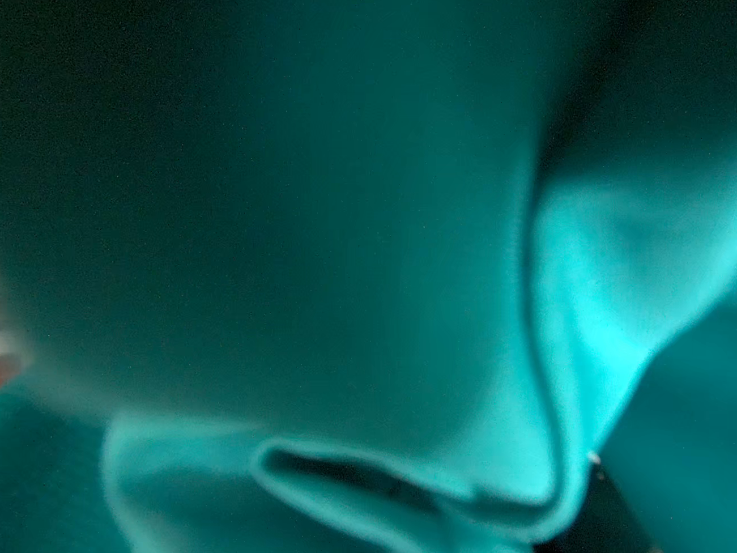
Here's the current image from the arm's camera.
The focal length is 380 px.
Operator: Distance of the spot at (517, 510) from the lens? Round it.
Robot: 7 centimeters
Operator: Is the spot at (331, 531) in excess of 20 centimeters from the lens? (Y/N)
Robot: N
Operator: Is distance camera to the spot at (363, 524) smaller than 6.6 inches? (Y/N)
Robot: Y
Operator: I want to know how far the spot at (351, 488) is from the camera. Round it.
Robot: 8 centimeters
